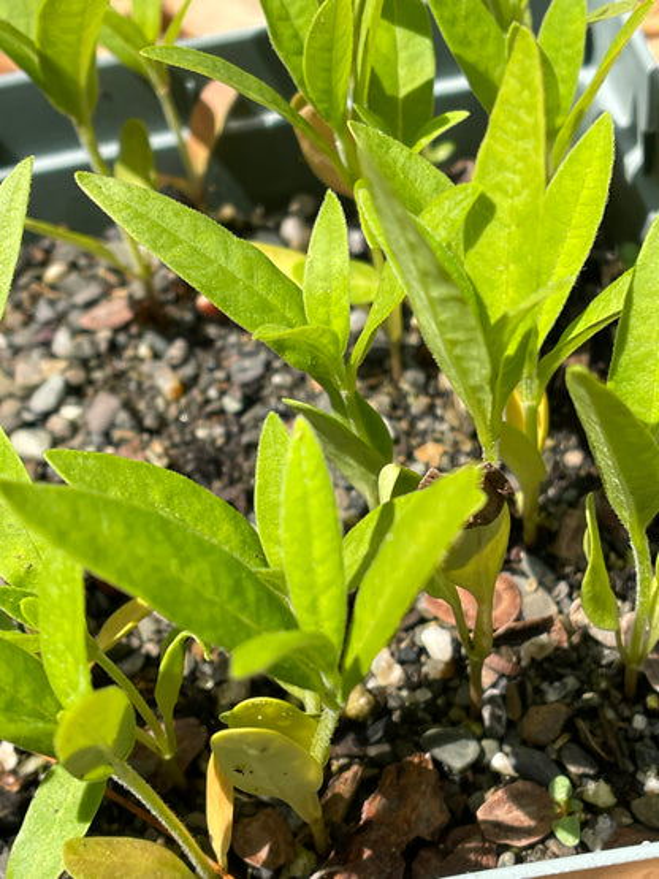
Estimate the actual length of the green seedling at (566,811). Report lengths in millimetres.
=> ~10 mm
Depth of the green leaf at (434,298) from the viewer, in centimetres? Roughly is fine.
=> ~18 cm
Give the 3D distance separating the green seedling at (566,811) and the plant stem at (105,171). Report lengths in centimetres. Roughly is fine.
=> ~14 cm
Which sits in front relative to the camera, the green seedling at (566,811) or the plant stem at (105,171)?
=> the green seedling
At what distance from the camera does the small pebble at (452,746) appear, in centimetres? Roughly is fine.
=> ~22 cm
